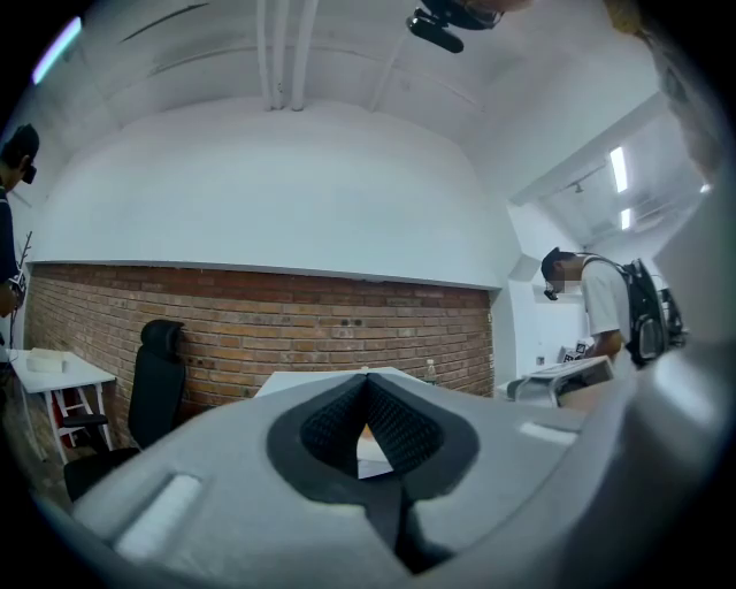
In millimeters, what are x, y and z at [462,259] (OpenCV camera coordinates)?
(621, -219, 1065)

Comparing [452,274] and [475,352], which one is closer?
[452,274]

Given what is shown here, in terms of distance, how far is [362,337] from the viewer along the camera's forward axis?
2.951 feet

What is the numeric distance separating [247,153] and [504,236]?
187.4 cm

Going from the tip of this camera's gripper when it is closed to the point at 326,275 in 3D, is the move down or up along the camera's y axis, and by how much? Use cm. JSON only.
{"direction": "up", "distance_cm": 13.6}

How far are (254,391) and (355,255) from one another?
0.833 meters

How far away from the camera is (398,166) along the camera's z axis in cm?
108.1

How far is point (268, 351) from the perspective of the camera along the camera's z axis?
745 millimetres

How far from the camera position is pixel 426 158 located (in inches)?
47.92

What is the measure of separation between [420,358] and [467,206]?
122.4 centimetres

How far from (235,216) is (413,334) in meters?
1.153

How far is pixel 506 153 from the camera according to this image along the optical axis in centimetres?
105.4

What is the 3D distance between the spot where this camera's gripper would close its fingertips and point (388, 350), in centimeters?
86.3

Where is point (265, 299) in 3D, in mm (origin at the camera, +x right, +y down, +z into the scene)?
(-520, 37, 790)

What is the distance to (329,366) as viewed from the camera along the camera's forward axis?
81.7cm

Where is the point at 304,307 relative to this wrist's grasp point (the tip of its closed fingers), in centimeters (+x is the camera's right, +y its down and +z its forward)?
(-33.7, 2.5, 73.3)

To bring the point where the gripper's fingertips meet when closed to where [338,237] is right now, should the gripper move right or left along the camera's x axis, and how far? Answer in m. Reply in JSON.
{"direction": "left", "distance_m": 0.161}

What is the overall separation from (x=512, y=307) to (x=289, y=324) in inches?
57.69

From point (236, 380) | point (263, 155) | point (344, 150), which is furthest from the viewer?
point (344, 150)

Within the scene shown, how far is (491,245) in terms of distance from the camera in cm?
121.8

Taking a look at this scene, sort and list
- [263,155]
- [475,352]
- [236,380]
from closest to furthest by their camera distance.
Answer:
[236,380], [263,155], [475,352]

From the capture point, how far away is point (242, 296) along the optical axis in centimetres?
75.6

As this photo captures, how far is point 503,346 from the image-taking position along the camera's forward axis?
109.3cm

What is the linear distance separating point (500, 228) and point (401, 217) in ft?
2.834

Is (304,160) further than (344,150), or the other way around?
(344,150)

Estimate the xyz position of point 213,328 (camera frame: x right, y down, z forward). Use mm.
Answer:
(-770, 179, 678)

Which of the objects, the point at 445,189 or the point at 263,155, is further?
the point at 445,189
